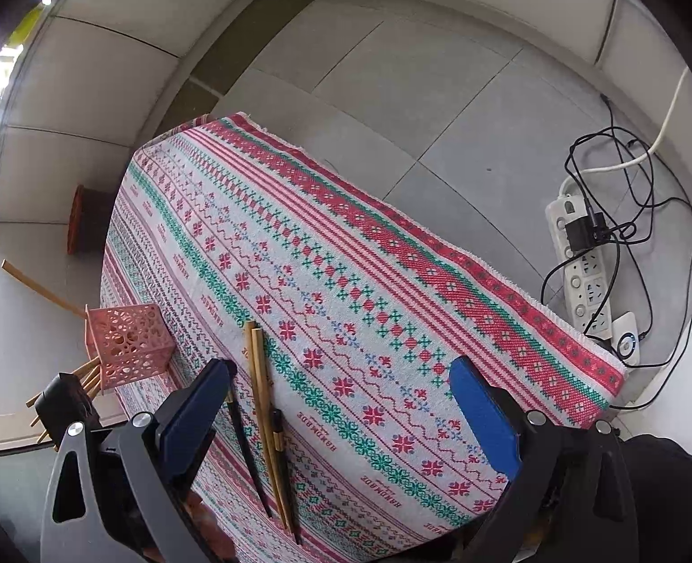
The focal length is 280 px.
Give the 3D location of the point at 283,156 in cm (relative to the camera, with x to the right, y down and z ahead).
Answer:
(-5.2, -10.6, 21.2)

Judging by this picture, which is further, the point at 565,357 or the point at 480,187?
the point at 480,187

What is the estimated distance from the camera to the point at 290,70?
50.3 centimetres

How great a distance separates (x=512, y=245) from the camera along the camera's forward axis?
0.340 metres

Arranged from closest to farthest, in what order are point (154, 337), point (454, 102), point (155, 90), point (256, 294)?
1. point (256, 294)
2. point (154, 337)
3. point (454, 102)
4. point (155, 90)

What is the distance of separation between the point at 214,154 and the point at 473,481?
0.349 metres

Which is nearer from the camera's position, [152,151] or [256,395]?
[256,395]

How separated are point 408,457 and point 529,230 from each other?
1.108 ft

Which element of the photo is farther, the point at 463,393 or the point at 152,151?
the point at 152,151

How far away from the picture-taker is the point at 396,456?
15.5cm

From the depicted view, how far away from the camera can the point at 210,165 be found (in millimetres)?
231

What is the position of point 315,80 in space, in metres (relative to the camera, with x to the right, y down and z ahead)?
(-0.063, -0.431, 0.474)

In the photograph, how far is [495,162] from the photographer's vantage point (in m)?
0.341

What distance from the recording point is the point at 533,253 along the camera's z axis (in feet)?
1.065

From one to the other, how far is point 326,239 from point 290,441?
0.531 feet

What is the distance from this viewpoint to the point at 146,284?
0.299 m

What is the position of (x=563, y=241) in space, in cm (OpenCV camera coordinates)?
(29.3, -5.5, 28.3)

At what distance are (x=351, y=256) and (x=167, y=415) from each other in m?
0.131

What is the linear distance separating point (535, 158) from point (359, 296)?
0.368m

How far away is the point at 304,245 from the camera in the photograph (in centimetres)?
18.2

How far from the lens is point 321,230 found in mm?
176

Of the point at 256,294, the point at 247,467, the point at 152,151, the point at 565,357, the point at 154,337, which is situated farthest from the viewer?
the point at 152,151

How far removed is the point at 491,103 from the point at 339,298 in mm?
416
